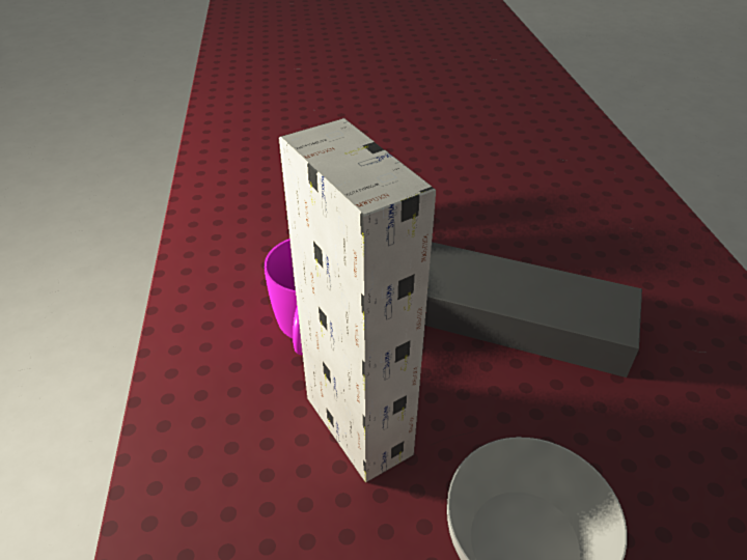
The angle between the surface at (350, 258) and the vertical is 0°.
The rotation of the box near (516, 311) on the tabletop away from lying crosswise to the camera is 20°.
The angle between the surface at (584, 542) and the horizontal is 45°.
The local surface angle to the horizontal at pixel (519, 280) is 0°.
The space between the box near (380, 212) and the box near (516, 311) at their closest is 8.4 centimetres.
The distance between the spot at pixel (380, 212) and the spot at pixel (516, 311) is 28.4 centimetres.
